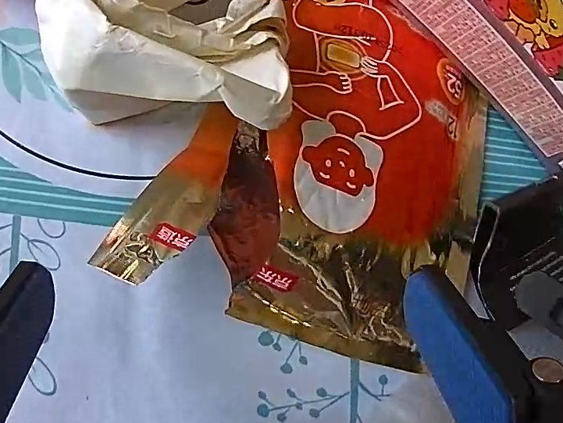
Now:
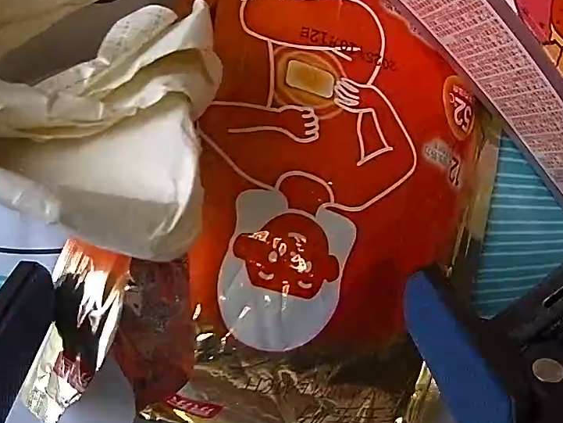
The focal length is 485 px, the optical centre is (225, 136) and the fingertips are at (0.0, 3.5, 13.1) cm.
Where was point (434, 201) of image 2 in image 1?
[437, 139]
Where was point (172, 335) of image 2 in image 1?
[255, 217]
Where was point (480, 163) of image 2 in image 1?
[472, 126]
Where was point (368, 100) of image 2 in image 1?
[384, 70]
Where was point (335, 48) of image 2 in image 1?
[358, 37]
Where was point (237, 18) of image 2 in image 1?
[292, 14]
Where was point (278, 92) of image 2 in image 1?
[322, 63]
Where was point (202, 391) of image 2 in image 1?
[283, 265]
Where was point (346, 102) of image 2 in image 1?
[369, 71]
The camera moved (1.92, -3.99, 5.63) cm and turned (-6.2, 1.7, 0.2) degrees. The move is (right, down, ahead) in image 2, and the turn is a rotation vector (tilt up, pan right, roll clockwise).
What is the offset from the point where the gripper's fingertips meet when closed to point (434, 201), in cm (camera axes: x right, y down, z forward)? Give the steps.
Match in image 1: (437, 139)
Lens distortion: large, but it has little effect on this depth
Without the rotation = (437, 139) rotated by (6.2, -1.7, -0.2) degrees = (421, 86)
Shift in y = 86 - 201 = -115 px
Pixels from centre = 86 - 136 = -50 px
Depth = (focal length * move down - pixels from centre * move ahead) / shift = (485 * (-3.99) - (-50) * 5.63) / (-115) = (-1935.15 - (-281.5)) / (-115) = -1653.65 / (-115) = 14.4 cm
Right of the camera ~ 6.7 cm
Down from the camera ~ 2.1 cm
From the fingertips = (right, down, depth) - fingertips = (6.7, 2.1, 14.4) - (0.0, 3.5, 13.1) = (6.7, -1.4, 1.3) cm
Between the fingers? no
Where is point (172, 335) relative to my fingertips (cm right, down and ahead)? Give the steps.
Match in image 1: (255, 217)
Lens distortion: too large to triangulate
Depth ~ 11.3 cm
Right of the camera ~ -1.3 cm
Down from the camera ~ 4.9 cm
From the fingertips = (right, down, depth) - fingertips = (-1.3, 4.9, 11.3) - (0.0, 3.5, 13.1) = (-1.3, 1.4, -1.8) cm
Between the fingers? yes
